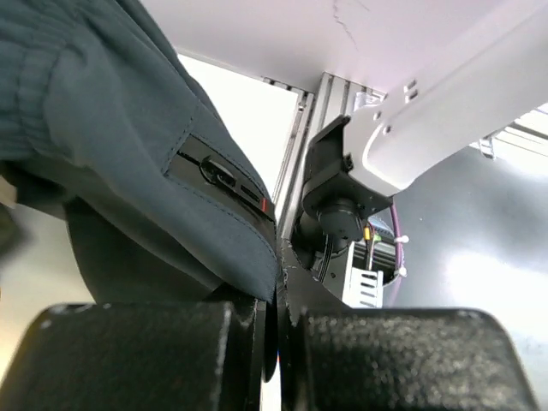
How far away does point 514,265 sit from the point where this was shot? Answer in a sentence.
The z-distance from the camera to point 514,265 is 441 mm.

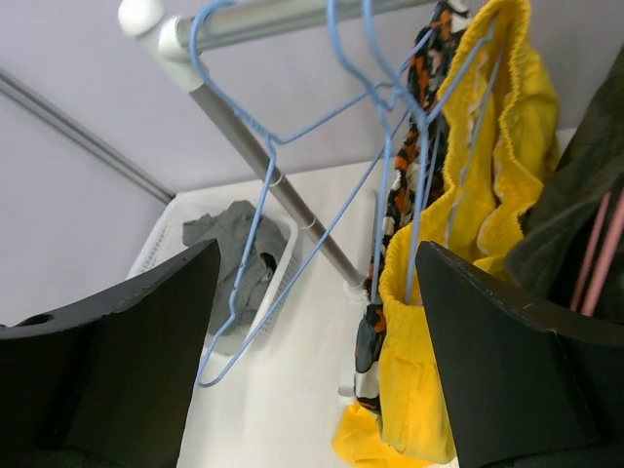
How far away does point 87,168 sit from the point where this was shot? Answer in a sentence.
The z-distance from the camera to point 87,168 is 829 mm.

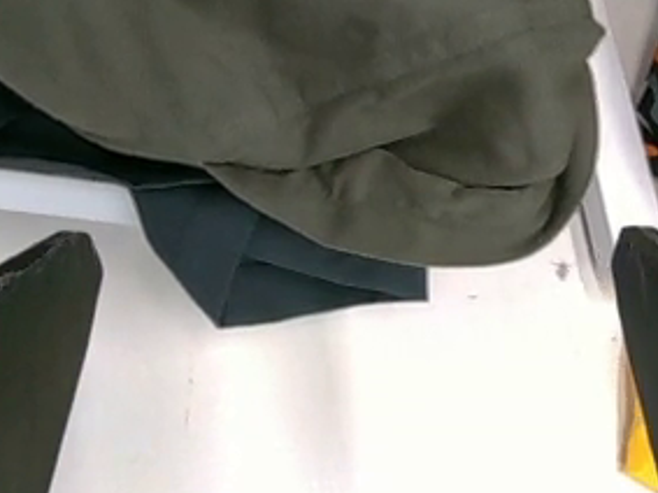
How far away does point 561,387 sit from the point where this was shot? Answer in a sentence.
The z-distance from the camera to point 561,387 is 406 mm.

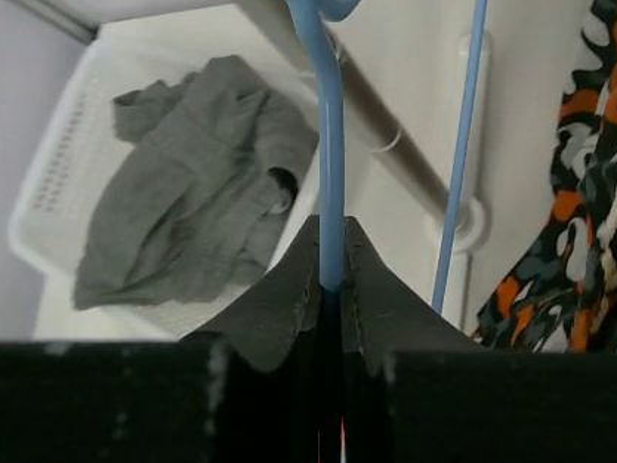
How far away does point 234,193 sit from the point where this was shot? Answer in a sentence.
The z-distance from the camera to point 234,193 is 502 mm.

